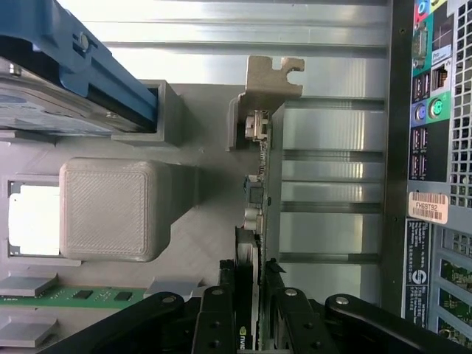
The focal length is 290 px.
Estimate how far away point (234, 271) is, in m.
0.136
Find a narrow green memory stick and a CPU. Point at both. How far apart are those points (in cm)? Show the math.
Narrow green memory stick: pixel (66, 296), depth ≈ 20.4 cm
CPU: pixel (33, 222), depth ≈ 20.2 cm
Gap across the image ≈ 5.7 cm
Depth gap = 20.4 - 20.2 = 0.2 cm
Total distance = √(gap across the image² + depth gap²) = √(5.7² + 0.2²) = 5.7 cm
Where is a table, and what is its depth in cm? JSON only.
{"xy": [332, 147], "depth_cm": 21.9}
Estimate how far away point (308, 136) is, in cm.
21.9
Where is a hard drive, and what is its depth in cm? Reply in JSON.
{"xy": [44, 110], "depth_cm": 11.9}
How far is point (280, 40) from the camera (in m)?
0.218
